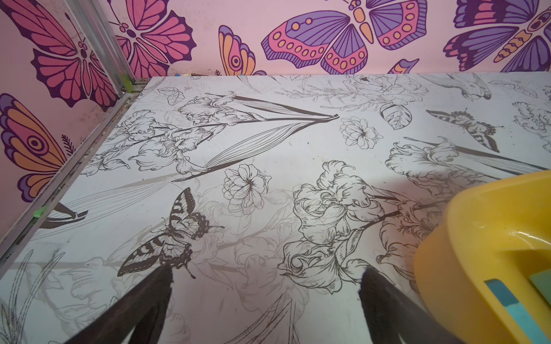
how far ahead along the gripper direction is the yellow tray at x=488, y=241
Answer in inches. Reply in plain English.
2.6in ahead.
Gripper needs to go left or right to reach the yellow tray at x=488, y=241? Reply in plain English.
right
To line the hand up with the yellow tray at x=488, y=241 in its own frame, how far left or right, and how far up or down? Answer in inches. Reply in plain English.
It's 7.8in to the right and 1.8in down.
